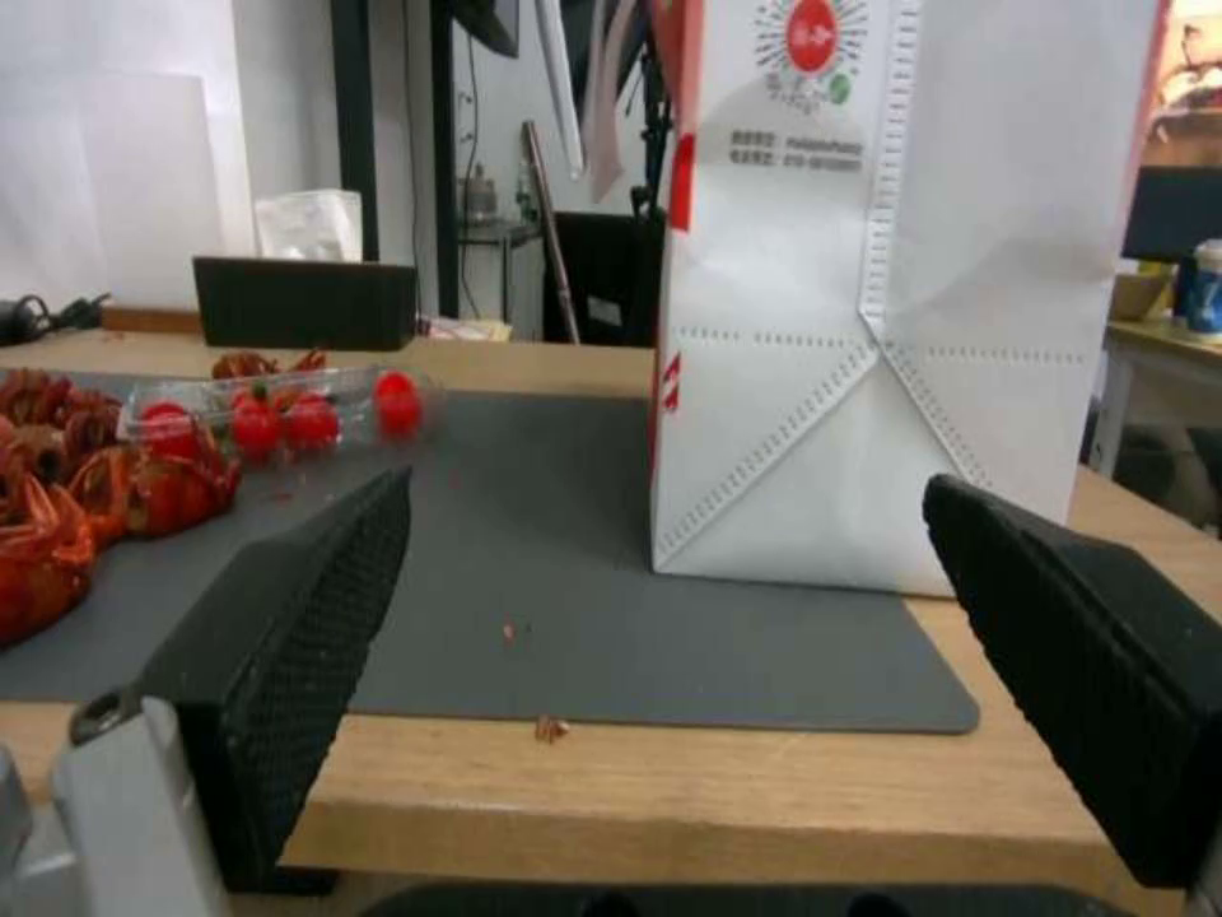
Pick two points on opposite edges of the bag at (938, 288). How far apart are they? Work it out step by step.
True size ~ 19.6 cm
Opposite edges: (663, 268), (1109, 302)
Size in pixels = sqrt((1109 - 663)**2 + (302 - 268)**2) = 447 px
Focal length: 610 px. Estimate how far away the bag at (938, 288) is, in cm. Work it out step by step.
Distance = focal length * true size / size in pixels = 610 * 19.6 / 447 = 26.7 cm
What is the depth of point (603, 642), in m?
0.263
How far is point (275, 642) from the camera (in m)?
0.077
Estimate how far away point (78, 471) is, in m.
0.344
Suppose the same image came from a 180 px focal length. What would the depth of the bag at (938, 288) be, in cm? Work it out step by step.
Distance = focal length * true size / size in pixels = 180 * 19.6 / 447 = 7.9 cm
